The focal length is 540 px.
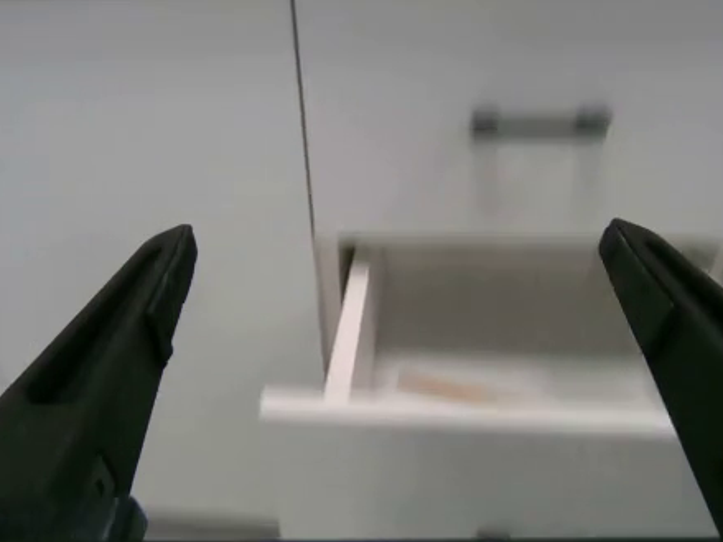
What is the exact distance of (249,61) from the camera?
0.402 metres

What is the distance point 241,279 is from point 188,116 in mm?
166

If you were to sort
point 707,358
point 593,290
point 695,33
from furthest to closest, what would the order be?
point 593,290, point 695,33, point 707,358

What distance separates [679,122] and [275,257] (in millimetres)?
352

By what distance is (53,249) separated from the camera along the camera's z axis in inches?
20.71

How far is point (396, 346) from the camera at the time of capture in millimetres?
584

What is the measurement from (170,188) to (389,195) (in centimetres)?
19.1

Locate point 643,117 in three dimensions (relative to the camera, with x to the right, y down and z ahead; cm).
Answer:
(21.2, -11.5, 40.7)

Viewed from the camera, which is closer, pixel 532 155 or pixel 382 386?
pixel 532 155

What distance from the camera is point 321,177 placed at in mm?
456

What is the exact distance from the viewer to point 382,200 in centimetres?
46.5

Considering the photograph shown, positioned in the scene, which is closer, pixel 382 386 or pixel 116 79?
pixel 116 79

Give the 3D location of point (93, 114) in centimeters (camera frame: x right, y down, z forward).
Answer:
(-21.7, -12.6, 43.8)

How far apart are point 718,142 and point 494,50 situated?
19.2 cm

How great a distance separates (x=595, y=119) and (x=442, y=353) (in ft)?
0.919

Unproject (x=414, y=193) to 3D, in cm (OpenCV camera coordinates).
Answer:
(4.4, -6.5, 45.9)

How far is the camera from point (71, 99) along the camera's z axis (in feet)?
1.415

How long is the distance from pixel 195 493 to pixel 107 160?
1.737 ft

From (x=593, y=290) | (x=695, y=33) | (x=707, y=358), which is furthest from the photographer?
(x=593, y=290)

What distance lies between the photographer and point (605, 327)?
1.768 ft

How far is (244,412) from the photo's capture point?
663 millimetres

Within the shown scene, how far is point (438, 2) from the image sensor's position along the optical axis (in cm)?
36.7
